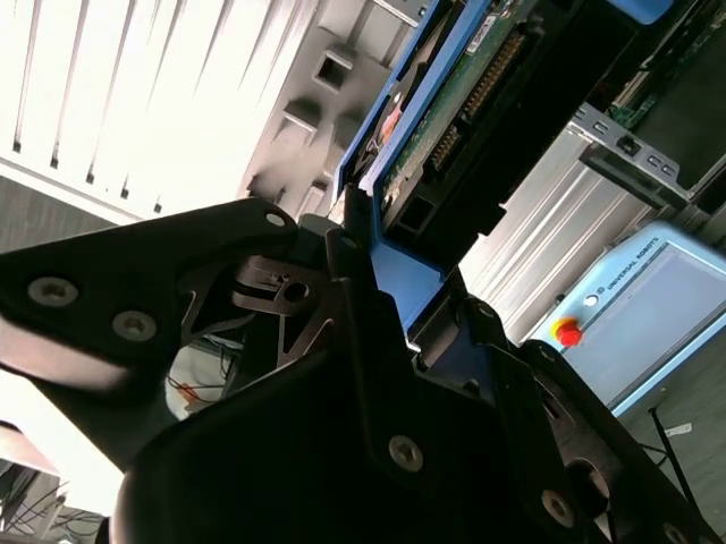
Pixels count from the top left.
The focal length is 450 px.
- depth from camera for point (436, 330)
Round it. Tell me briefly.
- Around 13cm.
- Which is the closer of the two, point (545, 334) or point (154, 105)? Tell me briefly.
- The closer one is point (154, 105).
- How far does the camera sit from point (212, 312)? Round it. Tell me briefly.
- That's 10cm.
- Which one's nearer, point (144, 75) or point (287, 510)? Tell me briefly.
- It looks like point (287, 510) is nearer.
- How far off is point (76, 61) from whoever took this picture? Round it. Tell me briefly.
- I'd say 45cm.
